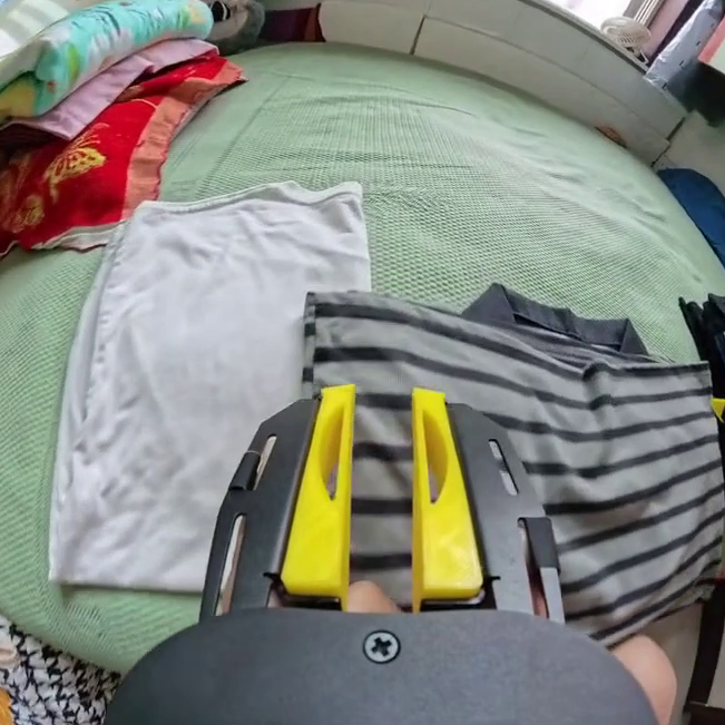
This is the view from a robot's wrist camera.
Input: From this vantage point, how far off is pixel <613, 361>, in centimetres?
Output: 32.7 centimetres.
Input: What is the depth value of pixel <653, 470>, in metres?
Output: 0.257 metres or so.
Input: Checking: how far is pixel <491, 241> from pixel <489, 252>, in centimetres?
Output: The distance is about 2.6 centimetres.
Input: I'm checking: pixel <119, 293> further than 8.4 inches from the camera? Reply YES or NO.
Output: YES.
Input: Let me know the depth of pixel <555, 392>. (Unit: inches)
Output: 11.4 inches from the camera.
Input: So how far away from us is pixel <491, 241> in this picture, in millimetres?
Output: The camera is 388 millimetres from pixel <491, 241>.
